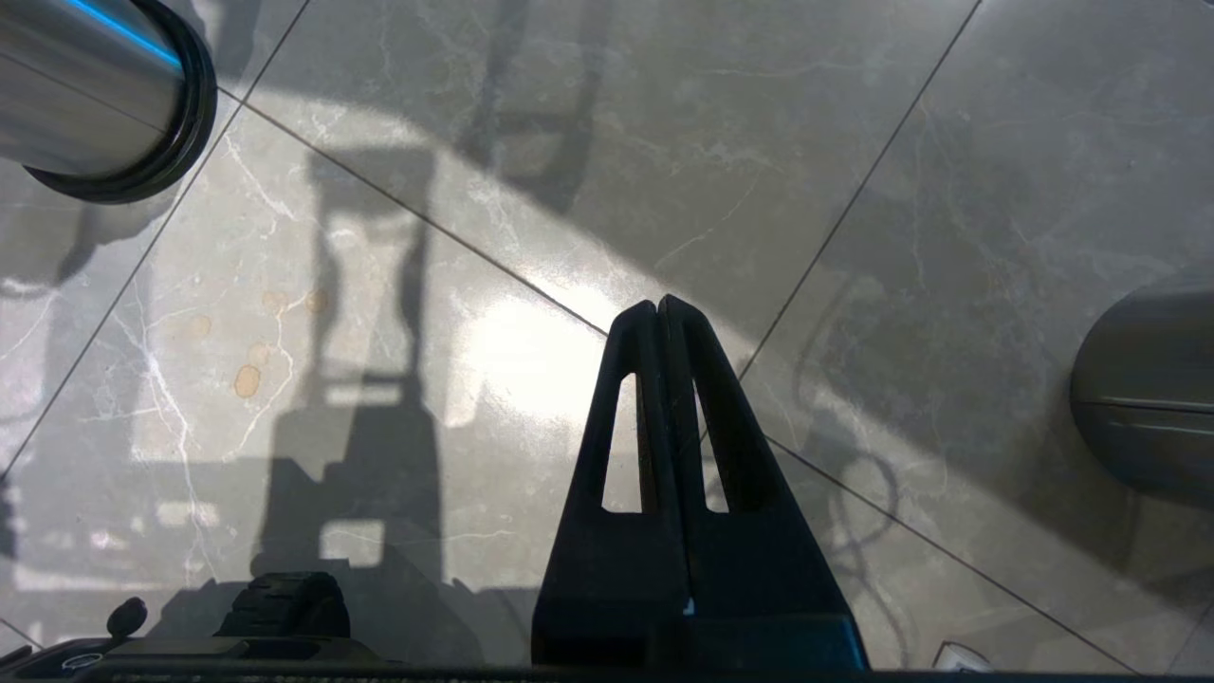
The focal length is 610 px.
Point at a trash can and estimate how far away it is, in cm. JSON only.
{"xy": [1144, 361], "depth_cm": 51.8}
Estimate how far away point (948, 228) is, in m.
0.600
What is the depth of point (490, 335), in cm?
61.9
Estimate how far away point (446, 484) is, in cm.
61.7
